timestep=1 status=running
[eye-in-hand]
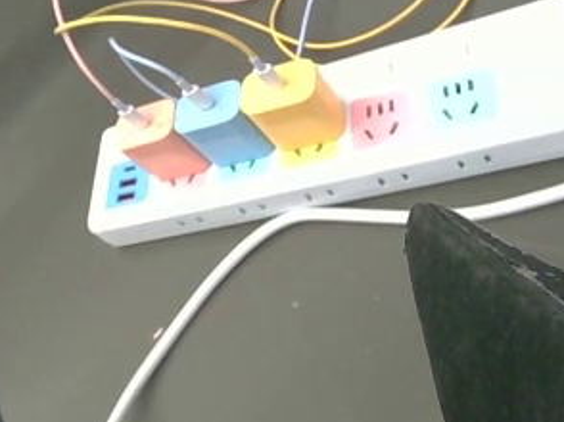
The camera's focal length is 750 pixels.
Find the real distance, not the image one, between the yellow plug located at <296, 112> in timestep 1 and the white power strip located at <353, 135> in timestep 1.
roughly 3.8 centimetres
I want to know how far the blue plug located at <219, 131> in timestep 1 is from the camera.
roughly 40.5 centimetres
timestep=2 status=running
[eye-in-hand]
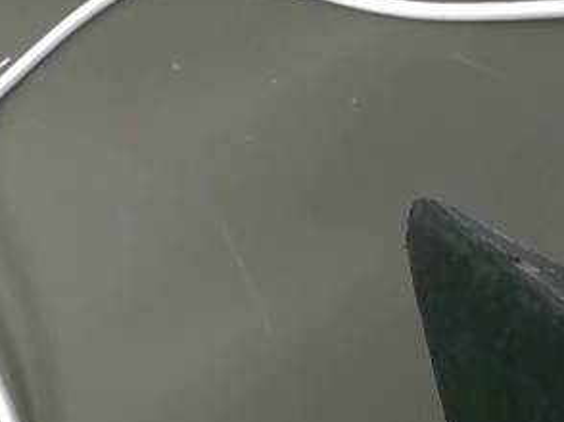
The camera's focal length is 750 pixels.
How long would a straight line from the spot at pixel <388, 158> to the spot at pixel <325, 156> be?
roughly 2.5 centimetres
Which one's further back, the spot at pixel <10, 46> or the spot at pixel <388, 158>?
the spot at pixel <10, 46>
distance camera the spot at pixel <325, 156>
roughly 30.5 centimetres
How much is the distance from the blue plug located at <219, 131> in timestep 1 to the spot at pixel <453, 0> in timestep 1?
roughly 16.5 centimetres
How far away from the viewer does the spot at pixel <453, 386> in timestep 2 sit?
roughly 13.4 centimetres
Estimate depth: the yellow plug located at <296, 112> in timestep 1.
roughly 38.6 centimetres
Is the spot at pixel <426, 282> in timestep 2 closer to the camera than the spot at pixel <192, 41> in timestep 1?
yes
